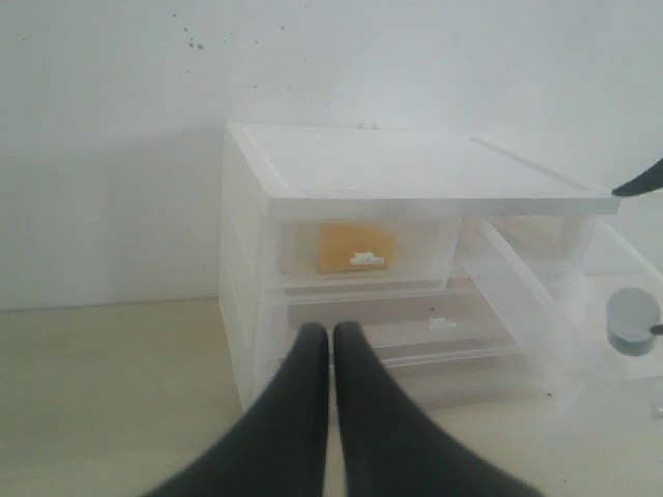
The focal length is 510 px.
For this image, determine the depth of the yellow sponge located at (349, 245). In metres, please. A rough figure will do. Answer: About 0.44 m
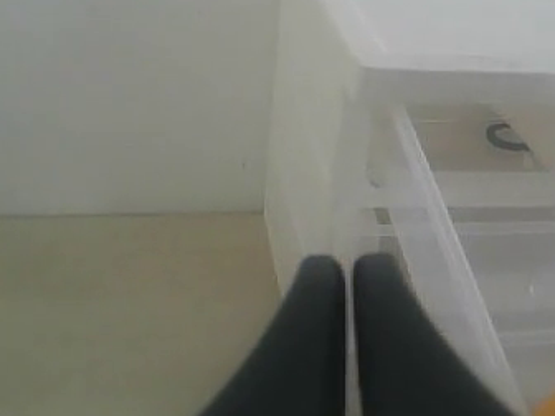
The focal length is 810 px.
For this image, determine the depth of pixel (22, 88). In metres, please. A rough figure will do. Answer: About 0.61 m
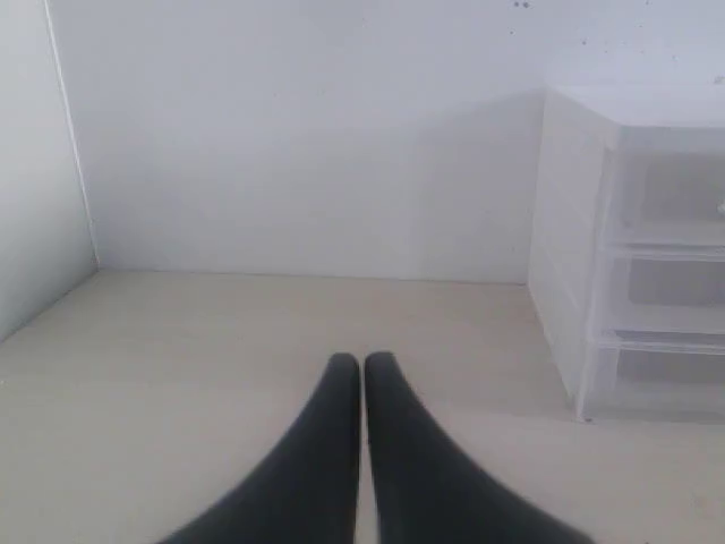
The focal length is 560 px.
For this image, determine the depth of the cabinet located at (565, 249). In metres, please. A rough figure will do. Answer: About 0.50 m
